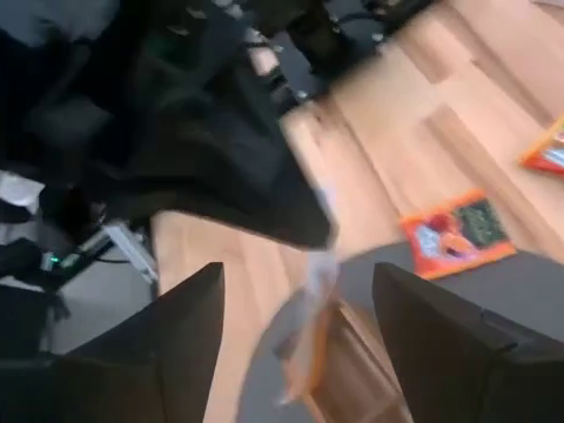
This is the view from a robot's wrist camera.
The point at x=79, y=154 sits 4.3 in from the camera.
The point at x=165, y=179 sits 4.7 in from the camera.
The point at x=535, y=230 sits 12.1 in from the camera.
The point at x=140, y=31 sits 3.9 in from the camera.
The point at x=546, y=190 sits 12.3 in from the camera.
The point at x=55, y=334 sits 81.2 in from the camera.
